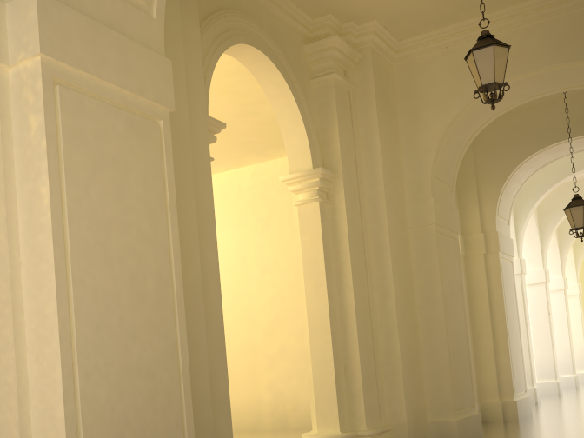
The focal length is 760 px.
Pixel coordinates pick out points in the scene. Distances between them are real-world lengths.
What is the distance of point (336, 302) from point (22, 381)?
269 inches

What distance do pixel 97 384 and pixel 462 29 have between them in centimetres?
953

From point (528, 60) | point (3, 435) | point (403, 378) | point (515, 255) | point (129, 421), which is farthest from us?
point (515, 255)

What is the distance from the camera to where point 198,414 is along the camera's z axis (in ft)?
21.9

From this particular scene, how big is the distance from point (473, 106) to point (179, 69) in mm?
6679

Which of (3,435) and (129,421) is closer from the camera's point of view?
(3,435)

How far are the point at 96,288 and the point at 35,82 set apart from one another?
1393 millimetres

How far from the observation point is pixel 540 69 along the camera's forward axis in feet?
40.0

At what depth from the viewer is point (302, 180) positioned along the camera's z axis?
1119 cm

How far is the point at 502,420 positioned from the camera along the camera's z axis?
15747 millimetres

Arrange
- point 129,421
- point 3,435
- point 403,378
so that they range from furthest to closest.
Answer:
point 403,378 → point 129,421 → point 3,435

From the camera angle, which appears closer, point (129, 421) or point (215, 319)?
point (129, 421)

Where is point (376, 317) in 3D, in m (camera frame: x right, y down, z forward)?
(1.29, 1.51, 11.63)

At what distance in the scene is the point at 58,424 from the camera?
4.60m

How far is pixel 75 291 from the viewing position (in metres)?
4.90

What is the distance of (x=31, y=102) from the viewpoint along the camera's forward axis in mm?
5044

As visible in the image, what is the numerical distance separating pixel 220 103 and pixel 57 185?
1041 cm

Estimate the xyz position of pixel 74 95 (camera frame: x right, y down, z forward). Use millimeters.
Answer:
(-1489, -840, 5277)

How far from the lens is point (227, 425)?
24.7 ft

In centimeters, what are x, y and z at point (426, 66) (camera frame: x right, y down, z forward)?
(216, -243, 1297)

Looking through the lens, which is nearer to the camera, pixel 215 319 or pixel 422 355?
pixel 215 319

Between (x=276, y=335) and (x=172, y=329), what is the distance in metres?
13.0

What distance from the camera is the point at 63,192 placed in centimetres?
502
